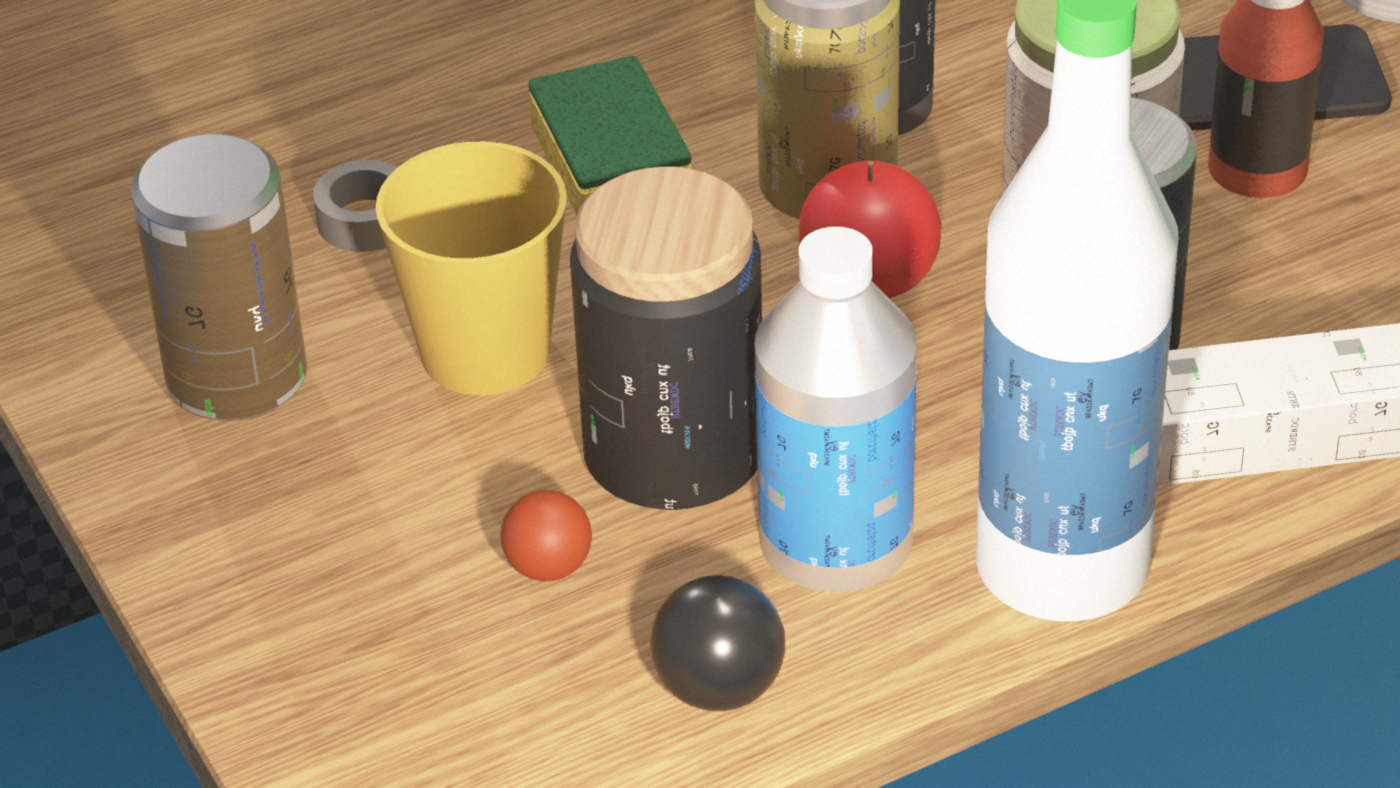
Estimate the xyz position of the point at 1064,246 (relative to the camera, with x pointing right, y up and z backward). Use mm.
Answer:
(143, 58, -1351)

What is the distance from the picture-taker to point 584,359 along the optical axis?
1499 millimetres

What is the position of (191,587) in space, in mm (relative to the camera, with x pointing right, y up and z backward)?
(-223, -85, -1511)

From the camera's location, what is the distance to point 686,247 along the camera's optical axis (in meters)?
1.456

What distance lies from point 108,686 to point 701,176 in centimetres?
125.3

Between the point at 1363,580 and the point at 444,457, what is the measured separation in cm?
126.7

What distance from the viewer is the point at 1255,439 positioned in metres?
1.529

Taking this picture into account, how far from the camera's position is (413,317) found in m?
1.577

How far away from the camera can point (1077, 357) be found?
1.378 metres

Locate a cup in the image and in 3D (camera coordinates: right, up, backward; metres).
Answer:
[481, 299], at (-0.098, 0.042, -1.545)

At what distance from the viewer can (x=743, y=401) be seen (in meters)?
1.506

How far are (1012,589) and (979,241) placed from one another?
245mm

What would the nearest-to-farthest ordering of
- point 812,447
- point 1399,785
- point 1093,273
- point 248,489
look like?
point 1093,273, point 812,447, point 248,489, point 1399,785

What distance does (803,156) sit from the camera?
1.647m

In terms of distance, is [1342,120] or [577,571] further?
[1342,120]

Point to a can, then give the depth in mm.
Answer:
(220,276), 1525 mm

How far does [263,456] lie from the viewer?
5.154 ft

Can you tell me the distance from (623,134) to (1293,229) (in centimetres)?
32.8

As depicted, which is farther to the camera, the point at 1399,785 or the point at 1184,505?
the point at 1399,785
